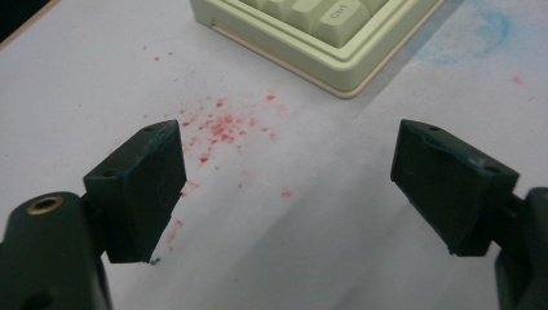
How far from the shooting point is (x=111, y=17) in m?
0.267

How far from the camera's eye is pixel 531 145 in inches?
4.15

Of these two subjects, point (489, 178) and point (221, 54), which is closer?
point (489, 178)

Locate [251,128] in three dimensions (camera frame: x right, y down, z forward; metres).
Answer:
(-0.012, -0.015, 0.152)

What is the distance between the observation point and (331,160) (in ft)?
0.423

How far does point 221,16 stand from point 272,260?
0.148 metres

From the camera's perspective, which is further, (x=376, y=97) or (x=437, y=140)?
(x=376, y=97)

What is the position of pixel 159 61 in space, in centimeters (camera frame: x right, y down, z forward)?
(-8.6, -7.1, 20.9)

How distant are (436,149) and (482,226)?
0.023 meters

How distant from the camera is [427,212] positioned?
85 millimetres

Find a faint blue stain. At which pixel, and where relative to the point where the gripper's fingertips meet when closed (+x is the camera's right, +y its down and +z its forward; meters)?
[465, 39], offset (0.088, -0.051, 0.026)

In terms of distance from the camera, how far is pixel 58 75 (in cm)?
25.0

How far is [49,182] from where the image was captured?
0.187 m

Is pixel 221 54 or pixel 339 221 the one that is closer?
pixel 339 221

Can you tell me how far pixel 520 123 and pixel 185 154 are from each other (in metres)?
0.156

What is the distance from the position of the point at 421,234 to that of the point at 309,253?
1.70 inches

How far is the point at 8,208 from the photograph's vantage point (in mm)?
189

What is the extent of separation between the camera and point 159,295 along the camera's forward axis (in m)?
0.126
